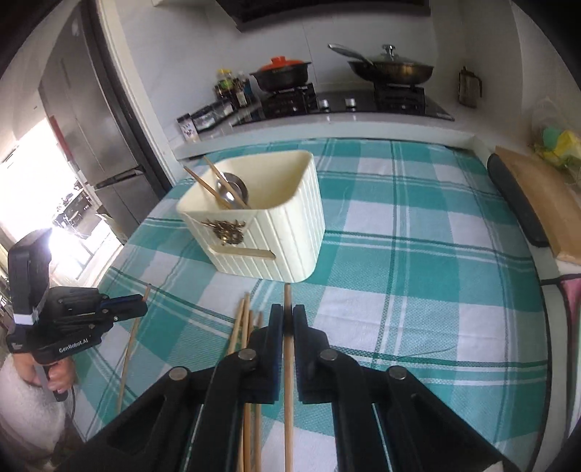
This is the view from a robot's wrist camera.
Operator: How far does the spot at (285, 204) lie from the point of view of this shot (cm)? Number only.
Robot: 20.0
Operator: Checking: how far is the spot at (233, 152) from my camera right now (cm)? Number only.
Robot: 63.8
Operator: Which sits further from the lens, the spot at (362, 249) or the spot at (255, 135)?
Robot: spot at (255, 135)
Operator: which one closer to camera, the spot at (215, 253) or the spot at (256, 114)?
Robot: spot at (215, 253)
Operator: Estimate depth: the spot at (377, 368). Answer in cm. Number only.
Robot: 19.4
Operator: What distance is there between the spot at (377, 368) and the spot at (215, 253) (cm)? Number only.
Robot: 24.2
